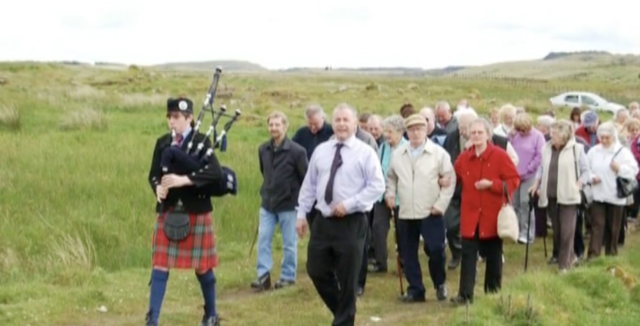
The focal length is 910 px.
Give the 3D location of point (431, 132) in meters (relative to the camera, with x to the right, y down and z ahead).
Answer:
(1.48, -0.41, 12.12)

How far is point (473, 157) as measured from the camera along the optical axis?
9117mm

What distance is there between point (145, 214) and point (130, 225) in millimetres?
580

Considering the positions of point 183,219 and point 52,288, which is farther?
point 52,288

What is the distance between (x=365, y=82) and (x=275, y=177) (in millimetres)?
62371

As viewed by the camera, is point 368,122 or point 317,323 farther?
point 368,122

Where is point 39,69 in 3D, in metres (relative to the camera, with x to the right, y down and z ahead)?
(-18.21, -6.05, 59.41)

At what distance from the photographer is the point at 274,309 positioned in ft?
31.4

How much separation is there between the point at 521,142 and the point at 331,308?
543 centimetres

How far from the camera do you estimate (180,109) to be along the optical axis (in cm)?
780

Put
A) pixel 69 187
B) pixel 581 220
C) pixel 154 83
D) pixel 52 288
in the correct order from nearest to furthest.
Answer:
1. pixel 52 288
2. pixel 581 220
3. pixel 69 187
4. pixel 154 83

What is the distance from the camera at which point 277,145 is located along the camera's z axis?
405 inches

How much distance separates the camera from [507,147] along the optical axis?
10.2m

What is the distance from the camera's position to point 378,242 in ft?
36.7

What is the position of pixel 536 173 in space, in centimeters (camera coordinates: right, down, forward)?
(295, 14, 1244)

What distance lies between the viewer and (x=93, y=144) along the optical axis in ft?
65.3

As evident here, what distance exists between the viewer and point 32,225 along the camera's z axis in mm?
12922

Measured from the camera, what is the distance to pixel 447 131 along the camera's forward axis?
1239cm

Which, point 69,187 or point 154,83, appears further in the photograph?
point 154,83

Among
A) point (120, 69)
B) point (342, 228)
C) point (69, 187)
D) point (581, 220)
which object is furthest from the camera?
point (120, 69)

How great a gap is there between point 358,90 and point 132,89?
555 inches

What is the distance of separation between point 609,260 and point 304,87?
47.6 m

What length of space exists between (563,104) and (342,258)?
40520 millimetres
